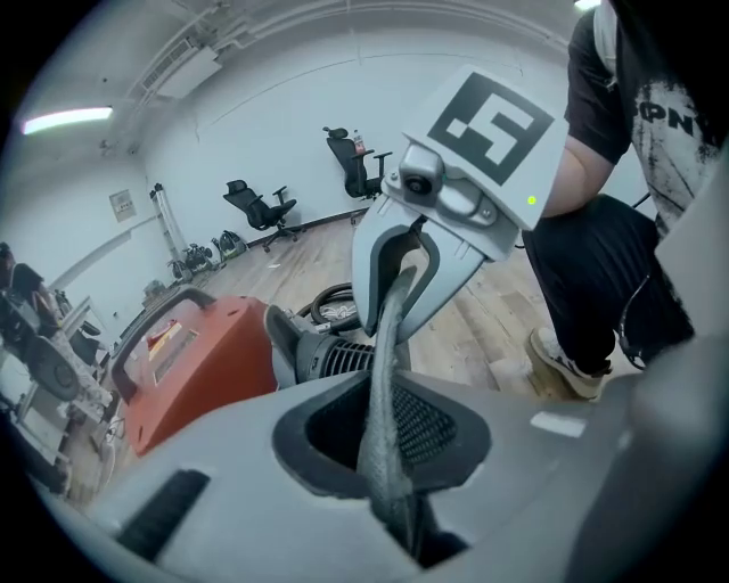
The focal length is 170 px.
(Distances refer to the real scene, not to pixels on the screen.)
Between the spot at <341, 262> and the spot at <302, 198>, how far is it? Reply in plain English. Around 1.65 m.
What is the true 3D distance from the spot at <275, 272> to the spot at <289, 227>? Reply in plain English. Just about 1.38 m.
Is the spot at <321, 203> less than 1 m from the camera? no
